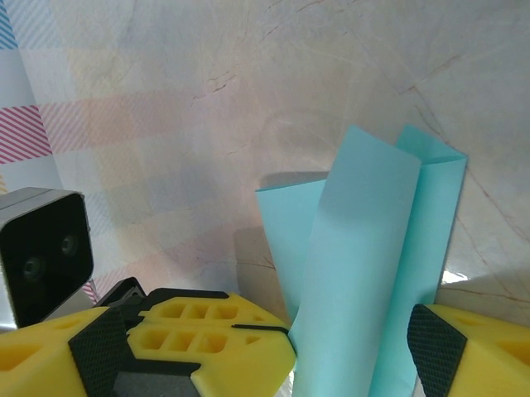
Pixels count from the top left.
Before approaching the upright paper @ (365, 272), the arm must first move 3 cm right and 2 cm up.
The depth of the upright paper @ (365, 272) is 9 cm.
